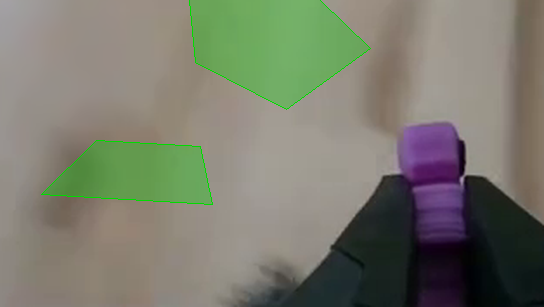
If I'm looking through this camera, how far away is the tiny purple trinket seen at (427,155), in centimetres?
About 9.9 centimeters.
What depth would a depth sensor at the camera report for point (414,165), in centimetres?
About 9.9 centimeters.
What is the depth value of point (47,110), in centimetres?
About 22.6 centimeters.
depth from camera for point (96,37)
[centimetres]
About 23.4 centimeters.
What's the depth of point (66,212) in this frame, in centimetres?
About 21.2 centimeters.
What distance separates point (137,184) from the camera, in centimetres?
About 21.3 centimeters.
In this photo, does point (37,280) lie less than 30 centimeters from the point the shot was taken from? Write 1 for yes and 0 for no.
1
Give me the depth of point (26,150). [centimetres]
About 22.1 centimeters.
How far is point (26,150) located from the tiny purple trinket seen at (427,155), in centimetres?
About 16.7 centimeters.
